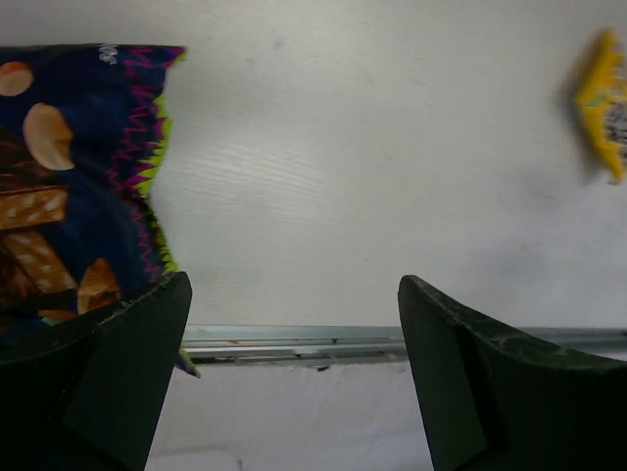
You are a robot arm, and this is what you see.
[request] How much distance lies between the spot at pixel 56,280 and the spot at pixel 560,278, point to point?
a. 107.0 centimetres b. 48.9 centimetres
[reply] b.
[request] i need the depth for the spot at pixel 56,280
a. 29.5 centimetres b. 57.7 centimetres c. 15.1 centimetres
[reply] c.
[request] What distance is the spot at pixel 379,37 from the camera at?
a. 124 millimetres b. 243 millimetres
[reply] b.
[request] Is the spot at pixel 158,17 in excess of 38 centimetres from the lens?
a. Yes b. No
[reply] b.
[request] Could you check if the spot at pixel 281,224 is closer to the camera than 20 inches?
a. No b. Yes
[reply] b.
